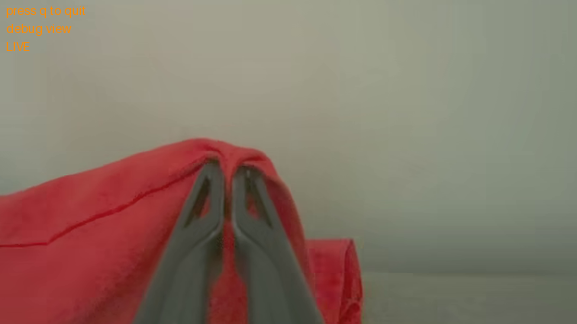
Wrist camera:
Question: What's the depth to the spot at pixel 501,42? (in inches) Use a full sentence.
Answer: Measured from the camera, the spot at pixel 501,42 is 9.4 inches away.

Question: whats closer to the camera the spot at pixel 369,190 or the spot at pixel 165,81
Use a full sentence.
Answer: The nearer to the camera, of the spot at pixel 369,190 and the spot at pixel 165,81, is the spot at pixel 165,81.

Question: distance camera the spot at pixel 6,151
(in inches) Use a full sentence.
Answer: From the look of it, the spot at pixel 6,151 is 13.4 inches from the camera.

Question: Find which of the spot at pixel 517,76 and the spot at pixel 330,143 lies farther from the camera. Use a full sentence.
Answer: Between the spot at pixel 517,76 and the spot at pixel 330,143, the one lying at greater depth is the spot at pixel 330,143.

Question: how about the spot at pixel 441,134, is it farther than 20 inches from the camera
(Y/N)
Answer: N

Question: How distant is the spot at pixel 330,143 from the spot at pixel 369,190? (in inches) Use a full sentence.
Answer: Measured point to point, the spot at pixel 369,190 and the spot at pixel 330,143 are 2.3 inches apart.

